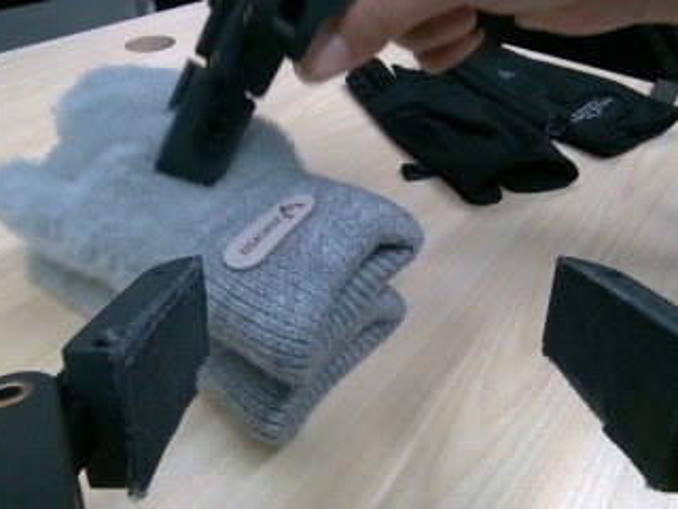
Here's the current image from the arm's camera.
Question: How much distance lies between the spot at pixel (15, 232) and the spot at pixel (412, 88), point to point? Answer in millimeters. Return JSON.
Answer: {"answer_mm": 292}

Question: Please tell me the depth of the spot at pixel (22, 85) as seen from the camera. Answer in millimeters. Return JSON.
Answer: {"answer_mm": 387}

Question: What's the z-distance of the spot at pixel (15, 232) from the camera? Answer in millimeters. Return JSON.
Answer: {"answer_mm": 176}

Question: Let me know the depth of the spot at pixel (412, 88). Answer in millimeters. Return JSON.
Answer: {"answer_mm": 367}

Question: Note to self: check how much farther the spot at pixel (138, 102) is from the camera than the spot at pixel (128, 213). Answer in millimeters. Return JSON.
Answer: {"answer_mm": 40}

Question: If I'm looking through this camera, how far away is the spot at pixel (268, 323)? Answer in millimeters. Return JSON.
Answer: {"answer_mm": 132}

